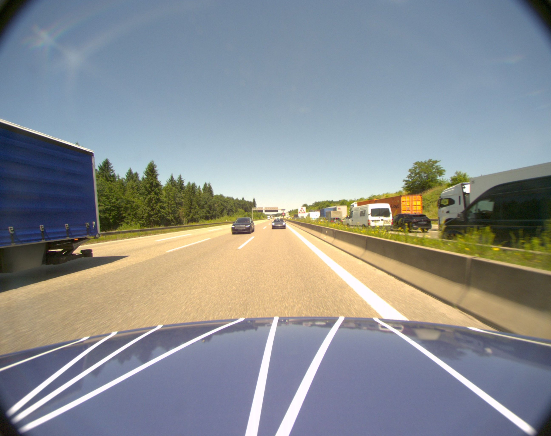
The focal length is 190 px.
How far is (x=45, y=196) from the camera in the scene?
529 centimetres

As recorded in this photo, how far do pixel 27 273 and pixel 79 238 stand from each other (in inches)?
52.3

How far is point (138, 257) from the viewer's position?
29.1 feet

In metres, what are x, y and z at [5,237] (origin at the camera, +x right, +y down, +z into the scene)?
(-6.28, 0.40, 4.48)

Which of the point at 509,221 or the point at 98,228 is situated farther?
the point at 98,228

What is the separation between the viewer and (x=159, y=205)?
241 feet

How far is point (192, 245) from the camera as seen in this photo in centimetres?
1253

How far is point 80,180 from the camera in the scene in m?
6.22

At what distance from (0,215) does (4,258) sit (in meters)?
1.50

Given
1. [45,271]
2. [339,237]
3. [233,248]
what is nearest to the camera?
[45,271]

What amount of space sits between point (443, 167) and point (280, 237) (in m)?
46.3

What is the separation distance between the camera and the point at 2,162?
14.7 ft

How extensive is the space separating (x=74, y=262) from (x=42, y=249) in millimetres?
814

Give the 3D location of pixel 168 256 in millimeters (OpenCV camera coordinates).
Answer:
(-5020, 1686, 8960)

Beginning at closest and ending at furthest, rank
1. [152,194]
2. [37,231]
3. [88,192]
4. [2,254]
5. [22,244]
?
[2,254] < [22,244] < [37,231] < [88,192] < [152,194]

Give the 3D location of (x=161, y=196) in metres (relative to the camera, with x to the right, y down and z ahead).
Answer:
(-45.09, -9.32, 75.42)

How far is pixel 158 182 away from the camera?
75.6 m

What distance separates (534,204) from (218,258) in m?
9.96

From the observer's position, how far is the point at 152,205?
72474mm

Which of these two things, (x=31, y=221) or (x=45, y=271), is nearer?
(x=31, y=221)

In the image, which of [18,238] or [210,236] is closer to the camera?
[18,238]

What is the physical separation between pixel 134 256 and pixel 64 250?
3.04 m

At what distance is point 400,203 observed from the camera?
73.3 ft
